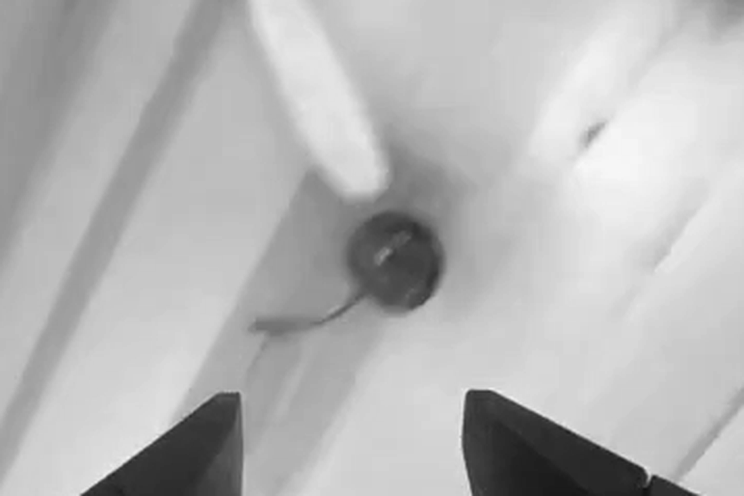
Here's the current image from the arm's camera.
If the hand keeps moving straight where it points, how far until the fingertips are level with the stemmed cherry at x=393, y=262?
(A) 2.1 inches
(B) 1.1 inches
A
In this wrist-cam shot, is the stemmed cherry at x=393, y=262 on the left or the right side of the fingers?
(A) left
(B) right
B
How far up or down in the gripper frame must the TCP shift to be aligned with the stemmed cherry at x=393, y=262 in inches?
0.4 inches up
